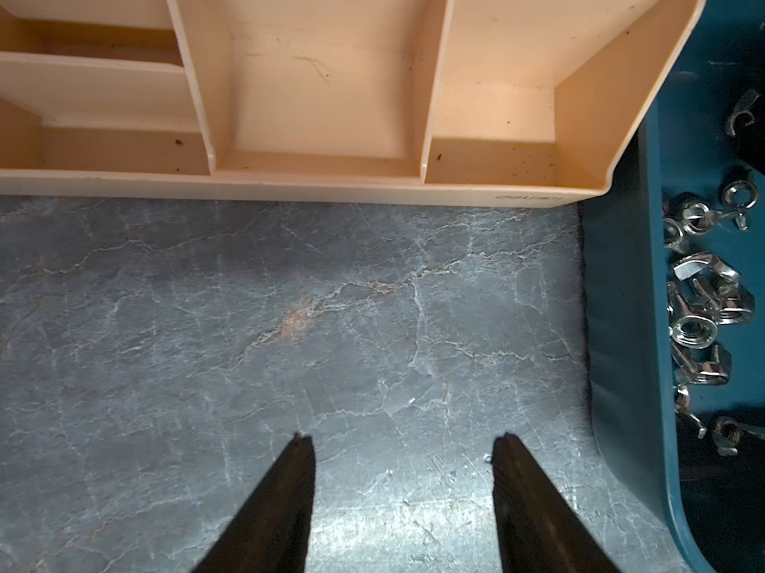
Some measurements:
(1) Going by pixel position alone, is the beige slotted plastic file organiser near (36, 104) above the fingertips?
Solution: Yes
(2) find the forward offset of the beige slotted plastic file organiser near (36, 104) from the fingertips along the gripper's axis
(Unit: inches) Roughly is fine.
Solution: 4 inches
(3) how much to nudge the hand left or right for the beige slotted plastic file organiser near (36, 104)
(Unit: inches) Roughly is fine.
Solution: Left by 6 inches
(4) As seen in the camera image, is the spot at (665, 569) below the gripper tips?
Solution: Yes
